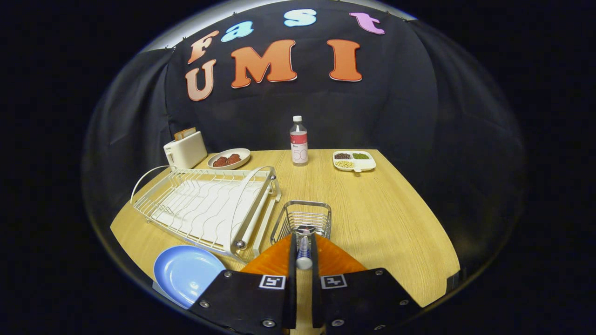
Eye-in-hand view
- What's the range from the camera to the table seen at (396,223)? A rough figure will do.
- ~265 mm
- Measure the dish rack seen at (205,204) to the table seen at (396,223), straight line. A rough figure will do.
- ~469 mm
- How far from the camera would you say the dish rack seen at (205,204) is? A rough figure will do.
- ~343 mm
